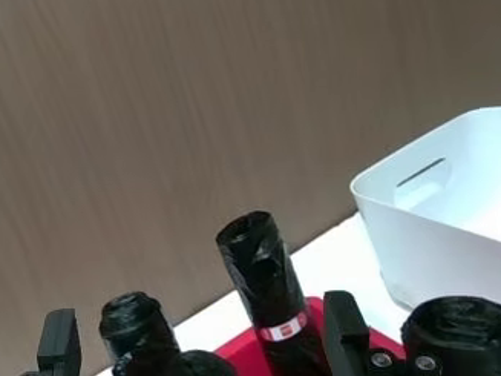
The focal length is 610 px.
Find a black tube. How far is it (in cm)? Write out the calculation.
Pixel: (250, 241)
Edge pixels: (258, 334), (307, 313)
Size in the image = sqrt((307 - 258)^2 + (334 - 313)^2) = 53 px
Actual size: about 3.7 cm
Depth = focal length * actual size / size in the image = 610 * 3.7 / 53 = 42.6 cm
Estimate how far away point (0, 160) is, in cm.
51.7
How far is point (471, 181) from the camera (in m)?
0.597
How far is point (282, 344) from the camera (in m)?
0.409
